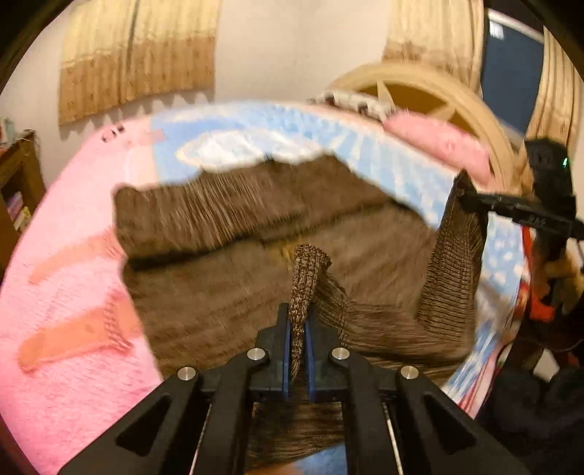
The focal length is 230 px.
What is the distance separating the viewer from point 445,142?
738mm

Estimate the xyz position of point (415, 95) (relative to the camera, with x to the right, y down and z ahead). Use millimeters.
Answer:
(856, -1097, 1124)

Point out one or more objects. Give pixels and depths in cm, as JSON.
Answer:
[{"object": "cream headboard", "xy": [412, 82], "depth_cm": 108.5}, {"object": "pink pillow", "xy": [438, 144], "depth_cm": 74.9}, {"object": "brown sweater", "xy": [226, 300], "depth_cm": 18.5}]

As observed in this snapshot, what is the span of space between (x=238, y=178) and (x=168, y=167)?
16.2cm

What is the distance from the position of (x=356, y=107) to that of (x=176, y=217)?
4.655 feet

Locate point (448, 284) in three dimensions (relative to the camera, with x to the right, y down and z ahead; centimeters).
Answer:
(13.6, 2.9, 16.1)

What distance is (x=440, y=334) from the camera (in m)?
0.156

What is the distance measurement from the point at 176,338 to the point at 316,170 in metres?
0.345

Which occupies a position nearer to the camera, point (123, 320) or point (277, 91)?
point (123, 320)

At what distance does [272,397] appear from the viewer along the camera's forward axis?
6.3cm

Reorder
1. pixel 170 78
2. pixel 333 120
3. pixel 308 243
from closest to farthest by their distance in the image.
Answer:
pixel 308 243
pixel 333 120
pixel 170 78

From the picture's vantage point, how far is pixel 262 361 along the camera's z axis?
2.85 inches

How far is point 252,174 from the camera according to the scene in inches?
13.81

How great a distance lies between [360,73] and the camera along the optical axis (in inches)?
53.95

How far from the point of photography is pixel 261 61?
163.8 cm

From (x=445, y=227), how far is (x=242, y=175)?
0.986 ft

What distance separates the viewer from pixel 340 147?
1.883 feet

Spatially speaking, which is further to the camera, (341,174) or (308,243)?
(341,174)
